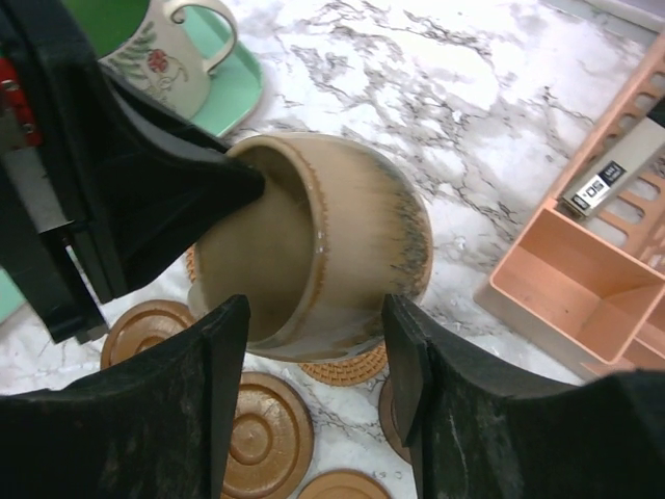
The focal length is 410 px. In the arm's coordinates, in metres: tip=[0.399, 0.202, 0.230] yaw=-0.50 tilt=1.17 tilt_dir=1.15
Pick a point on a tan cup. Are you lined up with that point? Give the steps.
Tan cup: at (336, 236)
Spot straight below the gripper: (315, 301)
Gap right in the image ≈ 0.011 m
Gap up in the image ≈ 0.020 m
Image right, in the arm's axes = (cos(yaw), sin(yaw)) = (cos(-0.50), sin(-0.50)) = (0.878, -0.479)
Image up, in the arm's axes = (-sin(yaw), cos(yaw)) = (0.479, 0.878)
Move = gap right * image right + gap up * image up = 0.011 * (0.878, -0.479) + 0.020 * (0.479, 0.878) = (0.019, 0.012) m
New position = tip + move = (0.399, 0.202) + (0.019, 0.012) = (0.418, 0.214) m
Length of the move = sqrt(0.019^2 + 0.012^2) = 0.022 m
Lined up (within 0.02 m)? 0.022 >= 0.02, so no
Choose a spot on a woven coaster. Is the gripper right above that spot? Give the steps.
Woven coaster: at (345, 373)
Spot straight below the gripper: (315, 301)
Gap right in the image ≈ -0.023 m, after correcting for the viewing angle (in raw pixels, the point is right of the landing spot)
Gap up in the image ≈ -0.026 m
Image right, in the arm's axes = (cos(yaw), sin(yaw)) = (cos(-0.50), sin(-0.50)) = (0.878, -0.479)
Image up, in the arm's axes = (-sin(yaw), cos(yaw)) = (0.479, 0.878)
Move = gap right * image right + gap up * image up = -0.023 * (0.878, -0.479) + (-0.026) * (0.479, 0.878) = (-0.033, -0.012) m
New position = tip + move = (0.399, 0.202) + (-0.033, -0.012) = (0.366, 0.190) m
Length of the move = sqrt((-0.033)^2 + (-0.012)^2) = 0.035 m
Lined up (within 0.02 m)? 0.035 >= 0.02, so no
